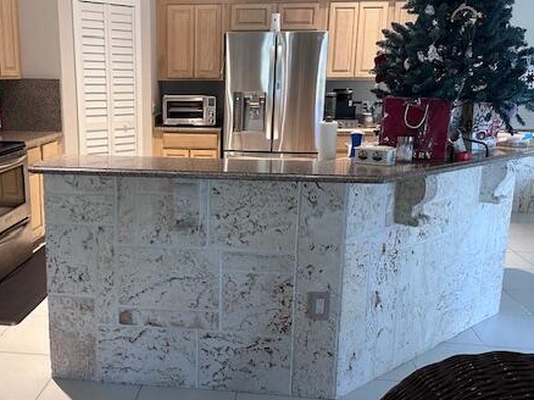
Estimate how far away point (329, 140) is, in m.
2.555
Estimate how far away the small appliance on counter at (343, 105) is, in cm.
550.8
